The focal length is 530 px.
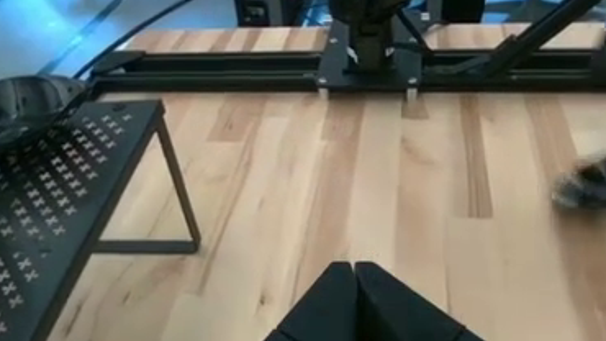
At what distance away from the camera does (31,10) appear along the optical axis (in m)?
3.45

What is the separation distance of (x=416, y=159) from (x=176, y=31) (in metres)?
0.49

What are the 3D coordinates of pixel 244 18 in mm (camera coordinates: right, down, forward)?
(-276, -717, 2563)

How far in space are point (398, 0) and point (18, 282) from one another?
47.0cm

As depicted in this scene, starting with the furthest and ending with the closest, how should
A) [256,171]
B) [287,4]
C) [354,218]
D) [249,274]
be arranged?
[287,4] → [256,171] → [354,218] → [249,274]

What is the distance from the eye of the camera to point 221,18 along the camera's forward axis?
9.858ft

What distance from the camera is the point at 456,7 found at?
2133 mm

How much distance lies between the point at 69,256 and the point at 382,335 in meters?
0.24

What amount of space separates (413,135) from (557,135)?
15.0cm

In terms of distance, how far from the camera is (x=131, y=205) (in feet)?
1.77

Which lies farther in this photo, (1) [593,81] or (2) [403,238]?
(1) [593,81]

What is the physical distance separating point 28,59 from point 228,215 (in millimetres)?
2823

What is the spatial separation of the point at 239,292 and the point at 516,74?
1.386 feet

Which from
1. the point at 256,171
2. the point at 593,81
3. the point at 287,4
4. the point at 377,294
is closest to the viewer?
the point at 377,294

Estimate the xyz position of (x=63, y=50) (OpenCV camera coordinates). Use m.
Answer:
(-1.312, -0.656, 2.935)

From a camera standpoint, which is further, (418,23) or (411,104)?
(418,23)

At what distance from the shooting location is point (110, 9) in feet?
10.98

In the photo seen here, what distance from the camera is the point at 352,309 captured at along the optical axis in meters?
0.08

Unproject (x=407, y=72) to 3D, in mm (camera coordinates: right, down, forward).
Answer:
(125, -116, 644)

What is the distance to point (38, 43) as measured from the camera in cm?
304.5

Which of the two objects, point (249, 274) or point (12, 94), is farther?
point (249, 274)

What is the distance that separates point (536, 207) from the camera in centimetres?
48.0

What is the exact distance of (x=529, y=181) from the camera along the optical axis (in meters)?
0.51
